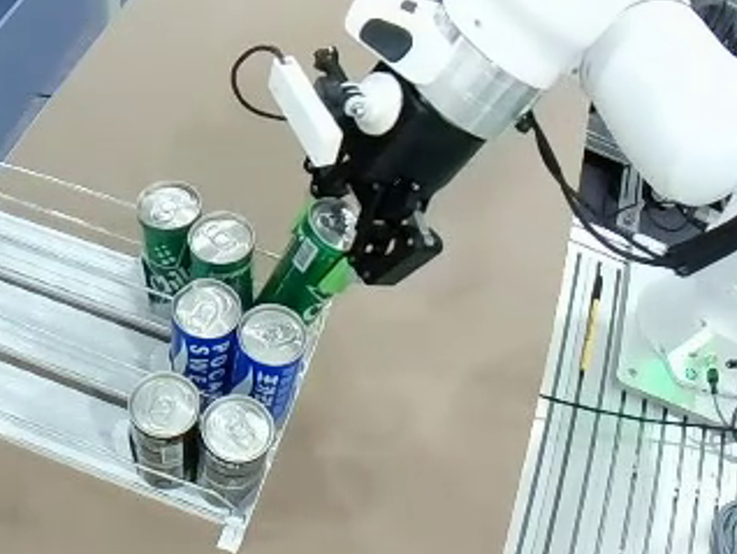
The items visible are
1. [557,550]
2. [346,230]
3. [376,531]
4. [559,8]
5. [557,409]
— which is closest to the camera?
[559,8]

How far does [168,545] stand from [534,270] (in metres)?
0.474

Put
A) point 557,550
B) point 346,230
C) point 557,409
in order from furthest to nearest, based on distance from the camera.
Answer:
point 557,409 > point 557,550 > point 346,230

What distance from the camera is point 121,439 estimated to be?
668 mm

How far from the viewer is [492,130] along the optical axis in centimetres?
52.6

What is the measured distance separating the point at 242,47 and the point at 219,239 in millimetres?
425

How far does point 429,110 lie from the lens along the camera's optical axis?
0.515 m

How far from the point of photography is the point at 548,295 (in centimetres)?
86.5

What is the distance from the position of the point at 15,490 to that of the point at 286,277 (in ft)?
0.936

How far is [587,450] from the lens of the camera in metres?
0.929

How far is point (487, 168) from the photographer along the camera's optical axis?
37.42 inches

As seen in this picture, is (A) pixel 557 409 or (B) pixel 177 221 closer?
(B) pixel 177 221

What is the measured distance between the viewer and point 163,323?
0.740 meters

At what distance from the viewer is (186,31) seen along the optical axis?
97.8 centimetres

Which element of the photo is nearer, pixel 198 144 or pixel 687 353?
pixel 198 144

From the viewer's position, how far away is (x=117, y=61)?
3.047 feet

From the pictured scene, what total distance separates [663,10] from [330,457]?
1.480 ft

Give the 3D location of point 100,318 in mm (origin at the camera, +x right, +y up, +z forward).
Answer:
(-242, -35, 732)

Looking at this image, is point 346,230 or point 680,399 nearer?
point 346,230

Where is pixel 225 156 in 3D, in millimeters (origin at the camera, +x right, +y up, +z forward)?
(-148, 130, 875)

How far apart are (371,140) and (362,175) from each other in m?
0.027

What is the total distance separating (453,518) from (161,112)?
0.530 meters

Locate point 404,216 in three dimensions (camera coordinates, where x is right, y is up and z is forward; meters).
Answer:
(0.025, 0.041, 0.567)
